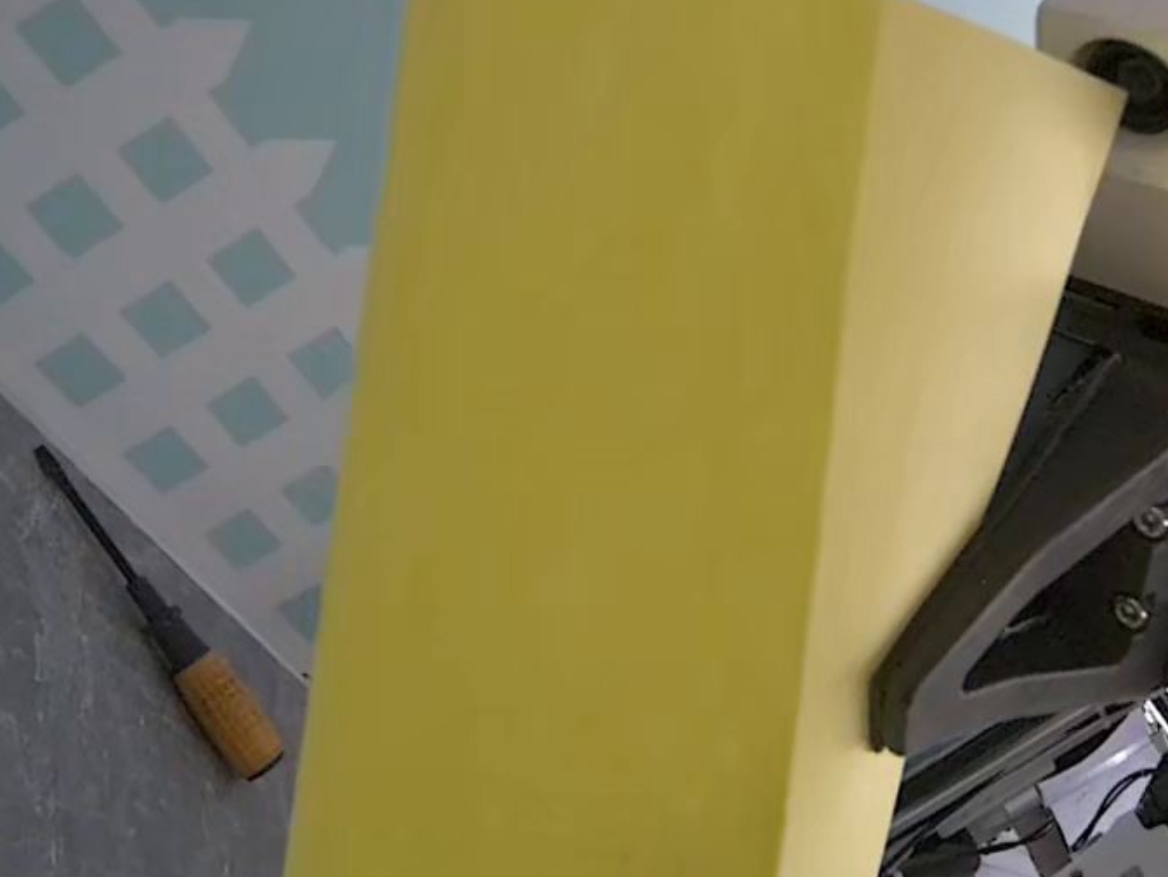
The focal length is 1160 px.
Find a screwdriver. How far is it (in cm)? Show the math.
Pixel: (214, 695)
Edges: (36, 447), (266, 769)
Size in the image = √((266 - 36)² + (769 - 447)²) = 396 px
True size ≈ 16.2 cm
Depth = focal length · true size / size in the image = 1160 · 16.2 / 396 = 47.5 cm
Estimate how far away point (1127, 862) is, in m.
0.480
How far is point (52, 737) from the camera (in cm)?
42.5
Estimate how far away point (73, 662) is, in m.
0.454
